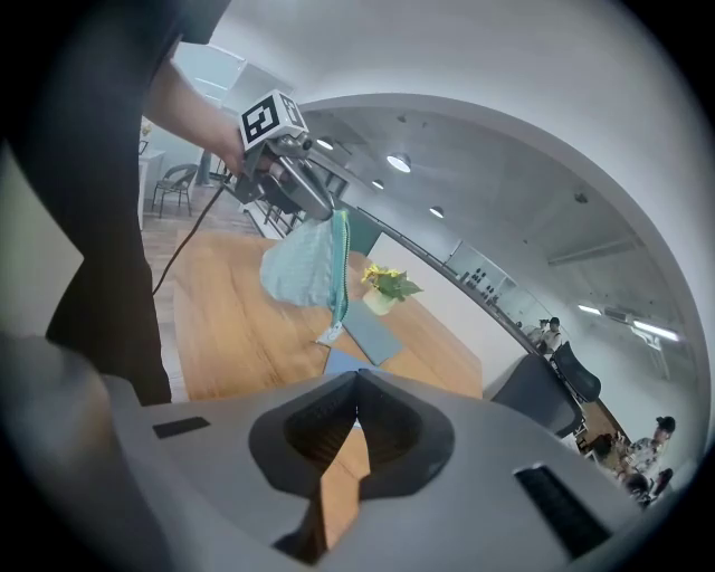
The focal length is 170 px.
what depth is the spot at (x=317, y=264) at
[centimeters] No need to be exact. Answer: Depth: 24cm.
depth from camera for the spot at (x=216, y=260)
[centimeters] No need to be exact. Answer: The spot at (x=216, y=260) sits about 38cm away.
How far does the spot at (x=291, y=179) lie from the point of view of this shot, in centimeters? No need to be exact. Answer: Approximately 19cm.
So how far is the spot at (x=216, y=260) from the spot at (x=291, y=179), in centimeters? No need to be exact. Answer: approx 36cm
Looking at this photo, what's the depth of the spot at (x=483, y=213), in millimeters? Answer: 3922mm.
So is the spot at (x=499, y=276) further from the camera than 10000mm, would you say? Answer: No
